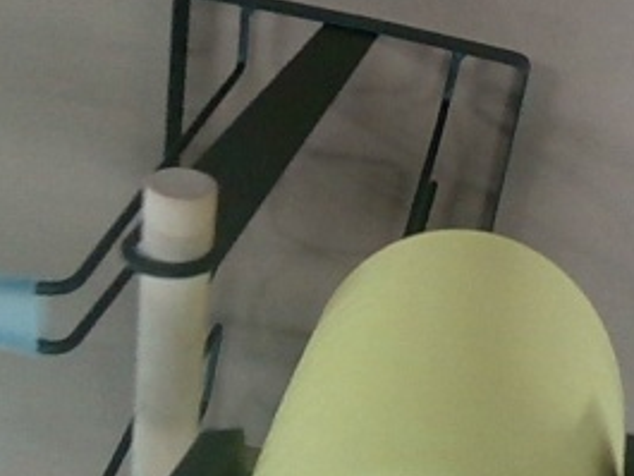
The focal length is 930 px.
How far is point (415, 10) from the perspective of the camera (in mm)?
332

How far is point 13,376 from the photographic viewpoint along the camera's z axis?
1.525 ft

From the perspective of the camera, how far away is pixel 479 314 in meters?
0.14

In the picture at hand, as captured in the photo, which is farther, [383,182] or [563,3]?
[383,182]

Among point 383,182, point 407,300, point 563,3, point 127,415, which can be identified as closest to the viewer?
point 407,300

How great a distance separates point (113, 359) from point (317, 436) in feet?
1.09

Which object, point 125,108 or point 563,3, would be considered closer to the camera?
point 563,3

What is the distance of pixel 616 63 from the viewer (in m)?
0.32

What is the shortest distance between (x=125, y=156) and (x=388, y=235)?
0.362 ft

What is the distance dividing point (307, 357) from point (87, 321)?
0.398 ft

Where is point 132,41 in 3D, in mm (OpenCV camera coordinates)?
(-69, -76, 367)

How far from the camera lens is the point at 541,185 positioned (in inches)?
13.80

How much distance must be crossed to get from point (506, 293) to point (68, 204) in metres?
0.29

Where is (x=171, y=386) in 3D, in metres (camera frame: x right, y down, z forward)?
(-0.029, 0.030, 0.205)

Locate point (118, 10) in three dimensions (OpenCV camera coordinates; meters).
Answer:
(-0.074, -0.086, 0.363)

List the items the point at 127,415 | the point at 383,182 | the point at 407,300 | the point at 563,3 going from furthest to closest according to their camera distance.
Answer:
the point at 127,415 > the point at 383,182 > the point at 563,3 > the point at 407,300

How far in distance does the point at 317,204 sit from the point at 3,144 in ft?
0.43

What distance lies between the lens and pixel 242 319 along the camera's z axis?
0.42 meters

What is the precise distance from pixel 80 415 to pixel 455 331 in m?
0.36

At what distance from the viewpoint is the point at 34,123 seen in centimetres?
39.6

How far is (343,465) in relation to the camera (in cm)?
11.7

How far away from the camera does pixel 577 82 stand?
1.074ft
